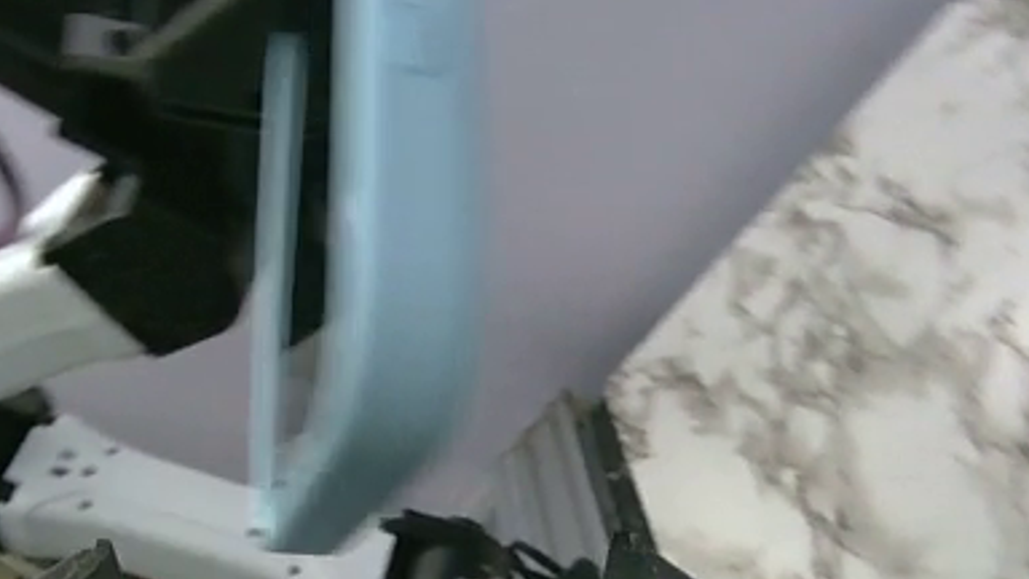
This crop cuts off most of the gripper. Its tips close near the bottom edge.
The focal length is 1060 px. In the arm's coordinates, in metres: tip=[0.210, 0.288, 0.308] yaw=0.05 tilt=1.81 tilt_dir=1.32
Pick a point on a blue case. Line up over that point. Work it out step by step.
Blue case: at (408, 245)
Where the gripper would land: below the picture
Offset right in the picture: about 0.049 m
Offset up in the picture: about -0.036 m, ignoring height (the point only appears above the landing spot because of the viewpoint)
Picture right, in the arm's axes = (cos(yaw), sin(yaw)) = (cos(0.05), sin(0.05)) = (0.999, 0.050)
Picture up, in the arm's axes = (-sin(yaw), cos(yaw)) = (-0.050, 0.999)
Move = offset right * picture right + offset up * picture up = 0.049 * (0.999, 0.050) + (-0.036) * (-0.050, 0.999) = (0.051, -0.034) m
New position = tip + move = (0.210, 0.288) + (0.051, -0.034) = (0.261, 0.254) m
Distance to move = sqrt(0.051^2 + (-0.034)^2) = 0.061 m
Lined up already (within 0.02 m)? 0.061 >= 0.02, so no
